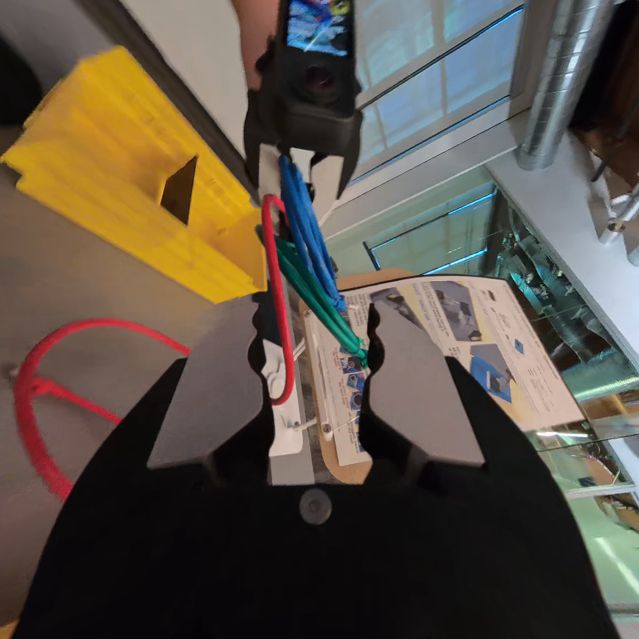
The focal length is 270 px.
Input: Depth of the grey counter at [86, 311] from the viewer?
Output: I'd say 28.3cm.
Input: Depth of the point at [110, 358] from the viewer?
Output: 28.8cm or so.
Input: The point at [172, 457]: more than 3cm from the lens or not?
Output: Yes
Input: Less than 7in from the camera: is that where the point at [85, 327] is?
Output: No
